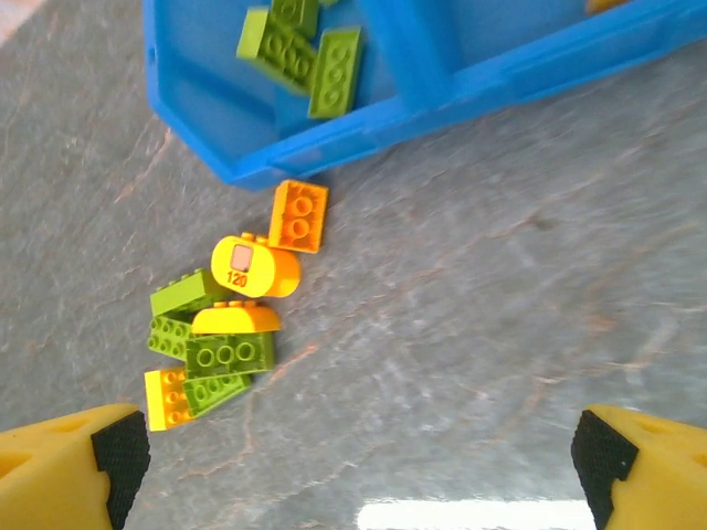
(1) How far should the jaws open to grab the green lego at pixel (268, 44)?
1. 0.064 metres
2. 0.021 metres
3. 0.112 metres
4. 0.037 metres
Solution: 4. 0.037 metres
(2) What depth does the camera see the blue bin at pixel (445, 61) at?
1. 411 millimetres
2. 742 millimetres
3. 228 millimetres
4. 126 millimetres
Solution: 3. 228 millimetres
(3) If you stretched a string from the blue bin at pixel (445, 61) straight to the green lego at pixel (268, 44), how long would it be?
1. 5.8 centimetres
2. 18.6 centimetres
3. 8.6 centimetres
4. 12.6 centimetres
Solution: 4. 12.6 centimetres
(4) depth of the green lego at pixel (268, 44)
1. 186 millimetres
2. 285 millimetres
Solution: 2. 285 millimetres
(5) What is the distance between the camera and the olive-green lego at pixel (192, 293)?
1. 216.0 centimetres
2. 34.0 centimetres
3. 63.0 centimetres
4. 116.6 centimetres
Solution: 2. 34.0 centimetres
